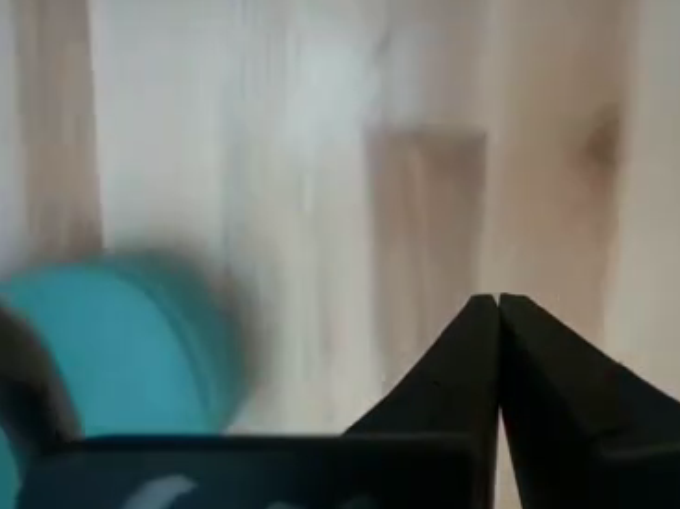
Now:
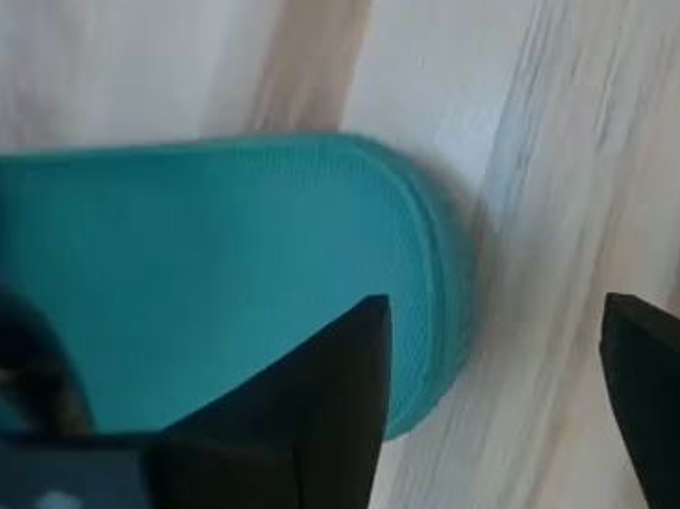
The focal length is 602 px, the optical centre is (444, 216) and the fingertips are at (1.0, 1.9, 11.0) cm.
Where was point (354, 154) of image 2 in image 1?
[121, 285]
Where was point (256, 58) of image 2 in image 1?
[16, 191]
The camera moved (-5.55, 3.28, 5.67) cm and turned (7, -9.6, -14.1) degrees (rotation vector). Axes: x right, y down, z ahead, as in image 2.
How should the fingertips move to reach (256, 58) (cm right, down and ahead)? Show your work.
In image 1: (16, 191)
Lens distortion: small
With the camera's turn undone = (16, 191) rotated by (-7, 9.6, 14.1) degrees = (162, 181)
Disparity in y = 181 − 58 = 123 px
Pixels from centre = 181 − 216 = -35 px
Depth = (focal length × move down − pixels from centre × move ahead) / disparity = (602 × 3.28 − (-35) × 5.67) / 123 = (1974.56 − (-198.45)) / 123 = 2173.01 / 123 = 17.7 cm
Right of the camera = (x − centre x) × depth / focal length = (256 − 444) × 17.7 / 602 = -5.5 cm
Down from the camera = (y − centre y) × depth / focal length = (58 − 216) × 17.7 / 602 = -4.6 cm
From the fingertips = (right, down, depth) − fingertips = (-5.5, -4.6, 17.7) − (1.0, 1.9, 11.0) = (-6.5, -6.5, 6.7) cm
Would closing now pinch that exact spot? no
